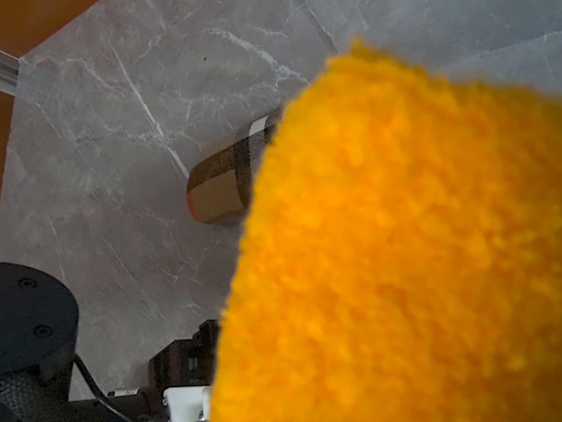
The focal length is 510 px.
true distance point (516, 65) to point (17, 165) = 72.1 cm.
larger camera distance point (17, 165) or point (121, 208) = Point (17, 165).
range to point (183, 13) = 58.2 cm.
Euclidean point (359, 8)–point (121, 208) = 32.5 cm.
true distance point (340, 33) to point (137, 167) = 27.1 cm.
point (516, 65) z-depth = 30.2 cm.
